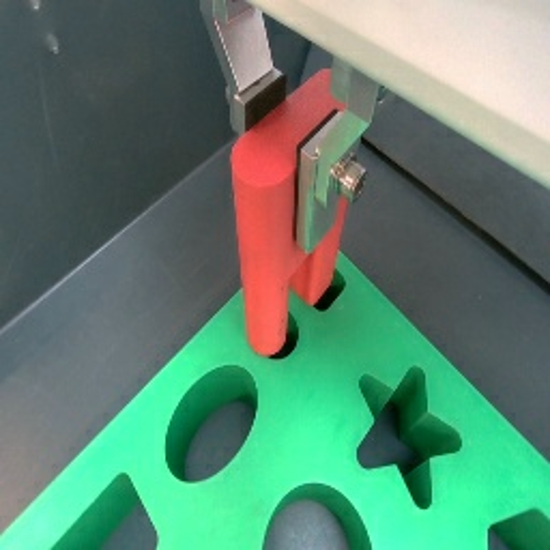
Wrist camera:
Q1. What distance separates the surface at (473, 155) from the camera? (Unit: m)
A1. 0.289

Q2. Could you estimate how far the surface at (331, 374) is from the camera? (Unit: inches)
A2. 7.6

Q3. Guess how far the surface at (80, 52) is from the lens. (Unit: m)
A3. 0.227

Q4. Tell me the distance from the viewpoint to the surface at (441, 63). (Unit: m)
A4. 0.065

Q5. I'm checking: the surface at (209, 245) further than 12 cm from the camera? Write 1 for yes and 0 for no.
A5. 1

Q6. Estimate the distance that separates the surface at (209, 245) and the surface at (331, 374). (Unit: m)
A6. 0.147

